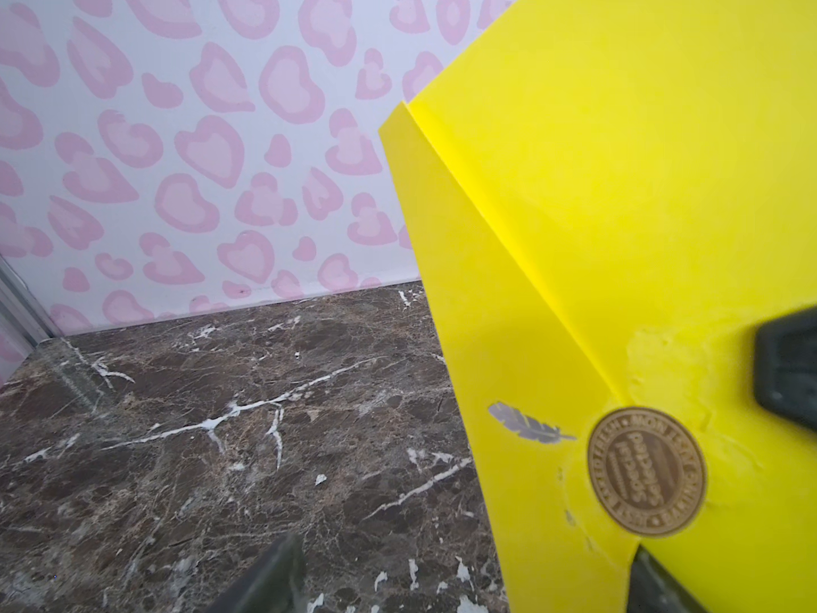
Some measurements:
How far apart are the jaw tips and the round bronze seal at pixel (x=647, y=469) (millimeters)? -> 52
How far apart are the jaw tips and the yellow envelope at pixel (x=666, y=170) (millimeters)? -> 92
